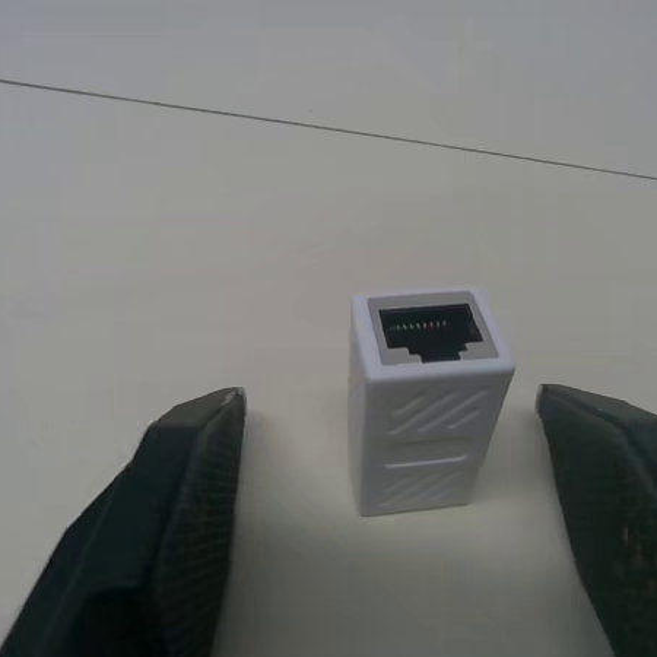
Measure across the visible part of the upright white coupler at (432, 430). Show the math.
Physical span ≈ 3.6 cm
Edges: (432, 291), (432, 508)
Span in the image = 508 - 291 = 217 px
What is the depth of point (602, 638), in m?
0.081
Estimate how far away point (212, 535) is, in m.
0.075
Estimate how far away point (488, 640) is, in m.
0.082
